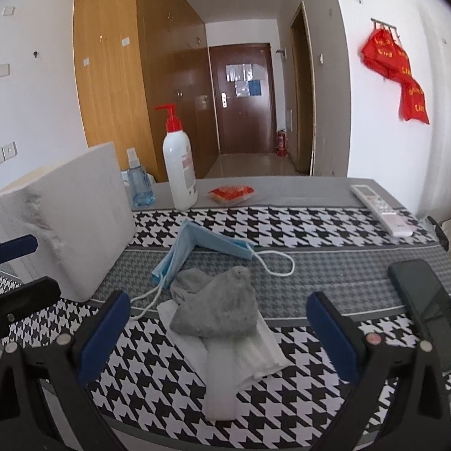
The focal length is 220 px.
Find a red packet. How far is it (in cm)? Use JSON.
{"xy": [232, 194], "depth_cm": 39.6}
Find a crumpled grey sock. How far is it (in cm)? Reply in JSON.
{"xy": [218, 305], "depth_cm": 18.9}
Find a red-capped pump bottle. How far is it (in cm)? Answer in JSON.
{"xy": [180, 166], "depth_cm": 36.5}
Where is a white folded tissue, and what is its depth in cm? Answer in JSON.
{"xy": [239, 358], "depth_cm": 15.6}
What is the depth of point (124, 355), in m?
0.17
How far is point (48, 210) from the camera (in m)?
0.17
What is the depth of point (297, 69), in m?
1.92
